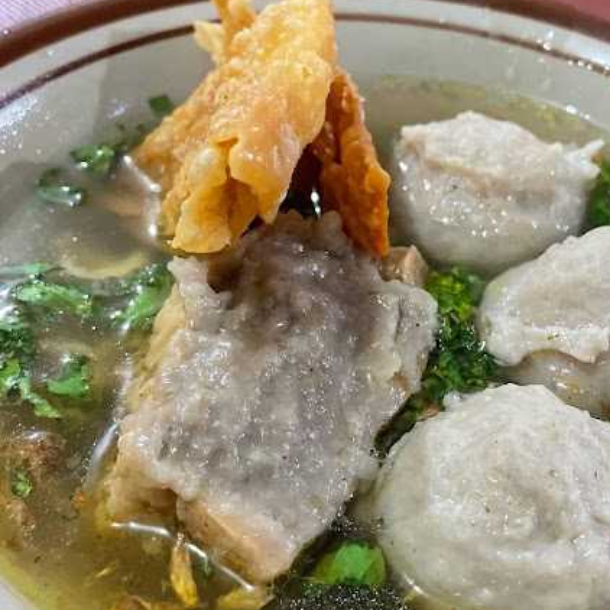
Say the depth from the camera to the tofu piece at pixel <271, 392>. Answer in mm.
239 mm
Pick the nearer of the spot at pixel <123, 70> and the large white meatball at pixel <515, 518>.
the large white meatball at pixel <515, 518>
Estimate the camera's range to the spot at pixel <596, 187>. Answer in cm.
29.3 cm
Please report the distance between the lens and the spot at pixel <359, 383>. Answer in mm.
249 mm
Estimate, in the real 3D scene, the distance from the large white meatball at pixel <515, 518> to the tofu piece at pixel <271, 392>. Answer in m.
0.042 m
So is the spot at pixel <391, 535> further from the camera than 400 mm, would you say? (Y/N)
N
